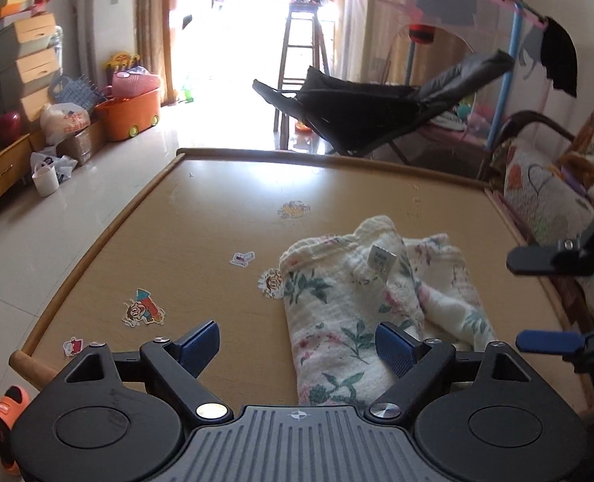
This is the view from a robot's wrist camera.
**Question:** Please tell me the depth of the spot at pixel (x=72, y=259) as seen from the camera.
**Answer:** About 0.851 m

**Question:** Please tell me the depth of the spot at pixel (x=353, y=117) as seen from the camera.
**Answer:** About 0.805 m

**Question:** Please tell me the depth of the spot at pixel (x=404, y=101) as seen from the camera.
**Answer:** About 0.722 m

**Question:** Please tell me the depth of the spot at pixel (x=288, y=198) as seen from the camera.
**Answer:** About 0.324 m

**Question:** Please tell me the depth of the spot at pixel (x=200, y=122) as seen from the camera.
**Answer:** About 2.031 m

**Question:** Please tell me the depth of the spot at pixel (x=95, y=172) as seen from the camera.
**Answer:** About 1.420 m

